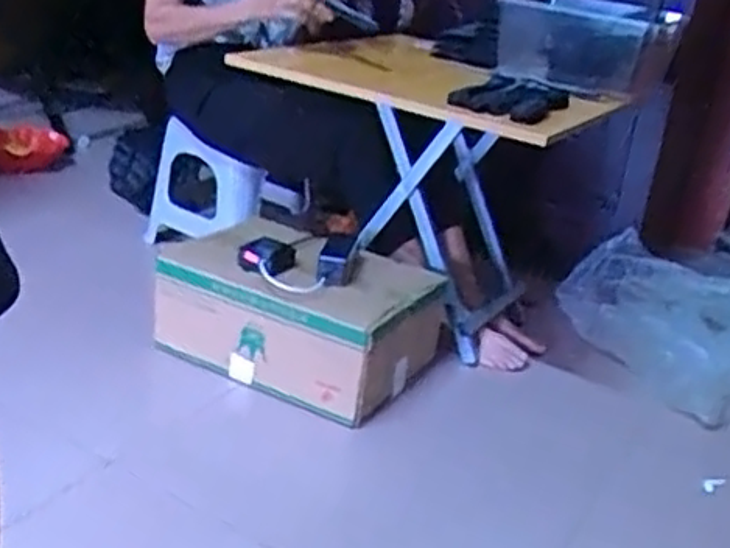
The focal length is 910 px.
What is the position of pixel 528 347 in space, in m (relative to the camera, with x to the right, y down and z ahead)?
(0.313, 0.142, 1.735)

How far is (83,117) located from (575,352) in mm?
1639

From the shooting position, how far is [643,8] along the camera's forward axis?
169.9 cm

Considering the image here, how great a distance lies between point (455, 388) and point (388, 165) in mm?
422

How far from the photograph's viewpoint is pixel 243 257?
150.3 centimetres

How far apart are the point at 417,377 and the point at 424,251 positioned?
0.243m

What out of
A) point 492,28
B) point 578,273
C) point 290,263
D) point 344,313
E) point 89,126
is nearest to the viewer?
point 344,313

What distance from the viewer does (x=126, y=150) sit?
2.267 metres

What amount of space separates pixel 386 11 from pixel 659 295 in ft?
2.956

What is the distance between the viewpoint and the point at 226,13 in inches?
64.55

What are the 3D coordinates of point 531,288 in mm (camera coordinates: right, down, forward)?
(353, 31, 1922)

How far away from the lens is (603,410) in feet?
5.280

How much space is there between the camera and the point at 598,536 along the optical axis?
1.243m

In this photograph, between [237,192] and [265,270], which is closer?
[265,270]

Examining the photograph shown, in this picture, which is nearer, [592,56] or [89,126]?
[592,56]

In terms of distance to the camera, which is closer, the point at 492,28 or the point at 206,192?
the point at 492,28

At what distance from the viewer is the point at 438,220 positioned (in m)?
1.812

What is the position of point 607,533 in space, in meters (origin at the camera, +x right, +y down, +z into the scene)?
(0.335, 0.358, 1.249)

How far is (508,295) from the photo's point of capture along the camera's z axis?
1793mm

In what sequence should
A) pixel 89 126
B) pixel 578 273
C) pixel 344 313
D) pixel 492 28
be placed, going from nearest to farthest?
pixel 344 313
pixel 492 28
pixel 578 273
pixel 89 126

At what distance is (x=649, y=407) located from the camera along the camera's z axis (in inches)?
61.08

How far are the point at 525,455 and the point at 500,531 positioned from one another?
0.621ft

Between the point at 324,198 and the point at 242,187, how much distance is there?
1.086 feet
